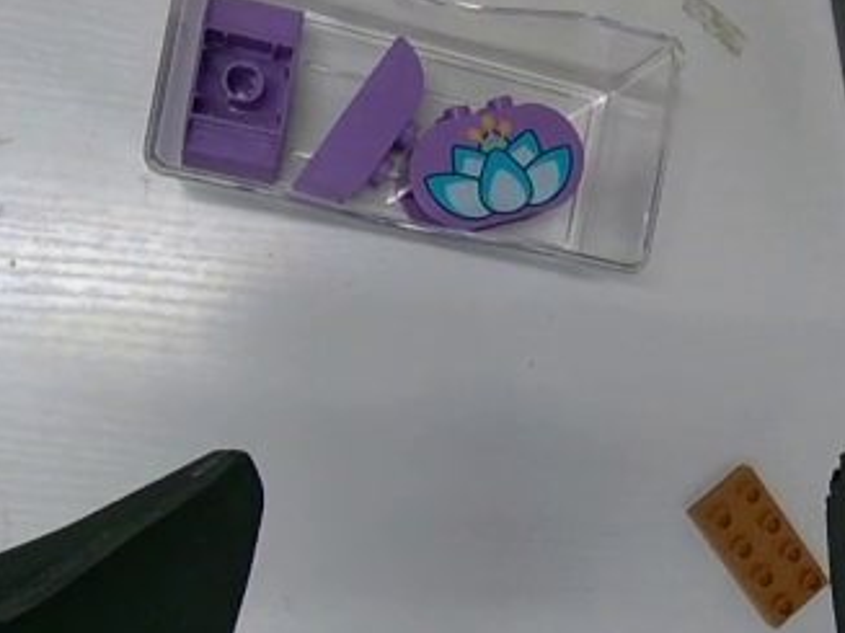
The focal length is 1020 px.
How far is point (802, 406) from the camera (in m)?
0.429
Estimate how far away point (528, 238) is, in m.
0.391
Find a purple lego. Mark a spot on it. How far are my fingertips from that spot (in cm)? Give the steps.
Where the fingertips would meet: at (516, 479), depth ≈ 14.9 cm
Purple lego: at (251, 40), depth ≈ 34.2 cm
Ahead = object depth - fingertip depth = 34.2 - 14.9 = 19.3 cm
Right of the fingertips ≈ -9.7 cm
Down from the fingertips ≈ -12.7 cm
Straight-line distance = sqrt(ahead^2 + right^2 + down^2) = sqrt(19.3^2 + (-9.7)^2 + (-12.7)^2) = 25.1 cm
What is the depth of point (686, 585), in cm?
41.7
